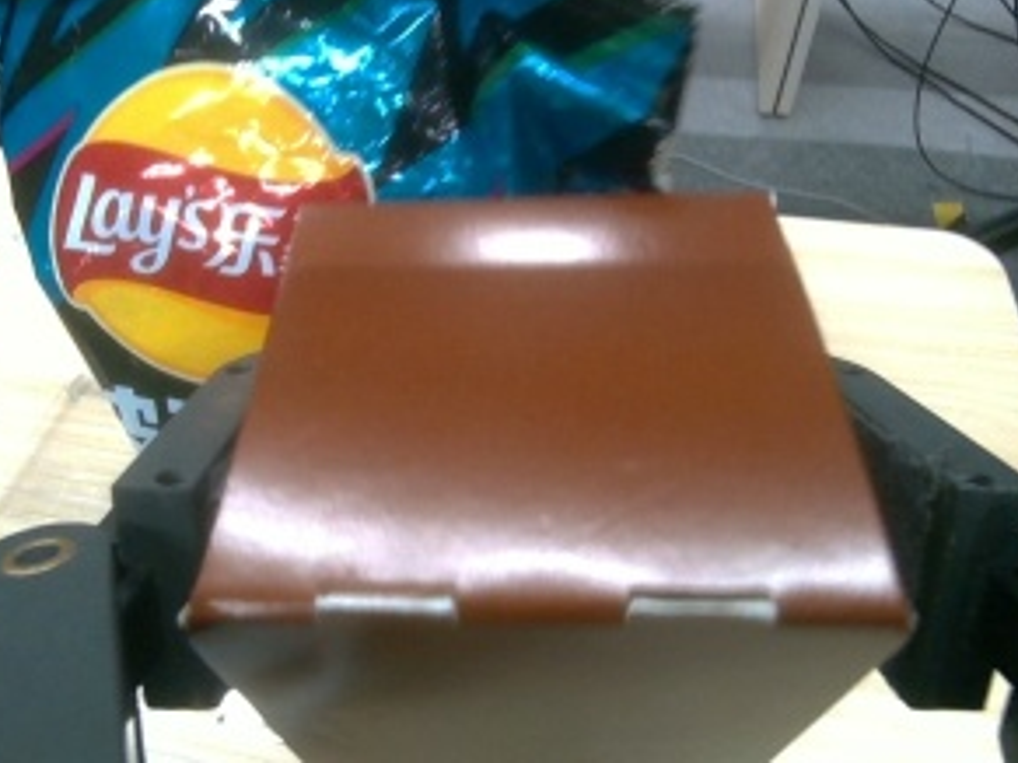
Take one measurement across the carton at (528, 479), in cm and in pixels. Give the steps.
Actual size ≈ 4.8 cm
Opposite edges: (225, 479), (869, 479)
Size in pixels = 869 - 225 = 644 px
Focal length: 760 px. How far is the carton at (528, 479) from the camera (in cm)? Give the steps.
Distance = focal length * actual size / size in pixels = 760 * 4.8 / 644 = 5.7 cm
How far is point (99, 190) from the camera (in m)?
0.135
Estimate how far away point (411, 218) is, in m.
0.075
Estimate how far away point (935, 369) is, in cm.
30.2
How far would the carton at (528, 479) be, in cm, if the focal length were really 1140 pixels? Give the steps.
Distance = focal length * actual size / size in pixels = 1140 * 4.8 / 644 = 8.5 cm
